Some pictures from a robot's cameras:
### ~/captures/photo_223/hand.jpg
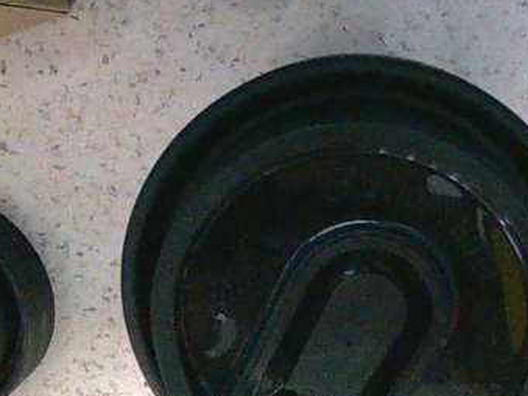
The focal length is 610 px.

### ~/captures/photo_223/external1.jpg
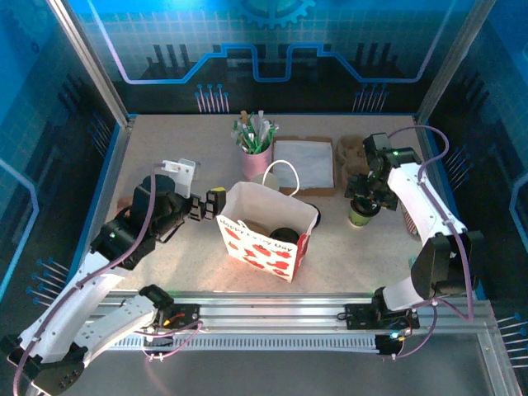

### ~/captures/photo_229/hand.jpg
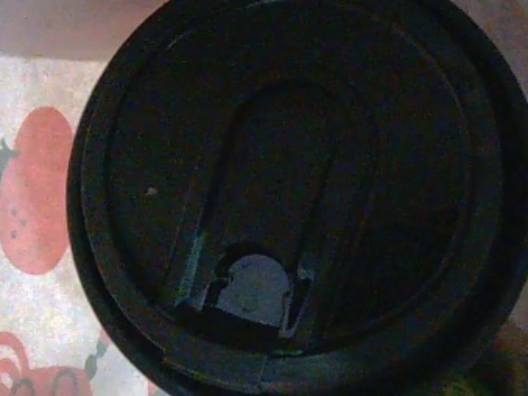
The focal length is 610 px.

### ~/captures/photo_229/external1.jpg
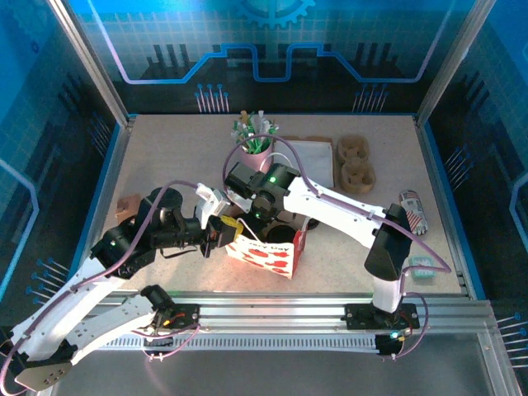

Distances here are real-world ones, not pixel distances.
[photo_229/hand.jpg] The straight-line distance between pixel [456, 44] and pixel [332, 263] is 42 mm.
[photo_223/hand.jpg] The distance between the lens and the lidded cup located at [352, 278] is 100 mm.
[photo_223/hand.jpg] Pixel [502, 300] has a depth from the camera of 101 mm.
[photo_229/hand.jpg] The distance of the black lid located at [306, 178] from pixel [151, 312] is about 33 mm.
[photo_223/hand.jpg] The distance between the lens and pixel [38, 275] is 238 mm.
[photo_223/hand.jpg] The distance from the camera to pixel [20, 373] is 234 mm.
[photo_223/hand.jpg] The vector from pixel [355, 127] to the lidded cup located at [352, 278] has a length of 25 mm.
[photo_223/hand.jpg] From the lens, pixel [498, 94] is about 205 mm away.
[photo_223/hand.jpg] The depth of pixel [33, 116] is 229 mm.
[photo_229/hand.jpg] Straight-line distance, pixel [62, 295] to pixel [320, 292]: 81 mm.
